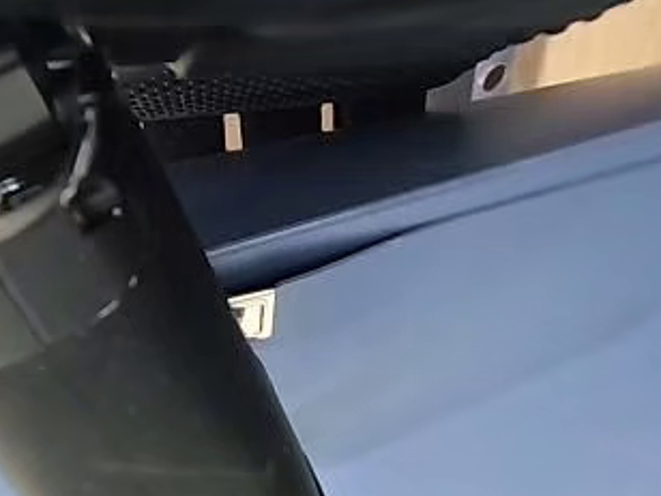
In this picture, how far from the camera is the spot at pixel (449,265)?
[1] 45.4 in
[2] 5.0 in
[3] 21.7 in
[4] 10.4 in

2

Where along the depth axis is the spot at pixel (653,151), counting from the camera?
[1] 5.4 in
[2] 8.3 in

1

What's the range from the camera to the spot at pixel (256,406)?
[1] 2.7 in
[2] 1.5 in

1

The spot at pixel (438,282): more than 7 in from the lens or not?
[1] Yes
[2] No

2

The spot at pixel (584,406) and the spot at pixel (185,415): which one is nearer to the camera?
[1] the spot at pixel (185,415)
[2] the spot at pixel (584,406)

1

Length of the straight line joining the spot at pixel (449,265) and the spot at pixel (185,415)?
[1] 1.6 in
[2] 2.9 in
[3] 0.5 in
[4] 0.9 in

2

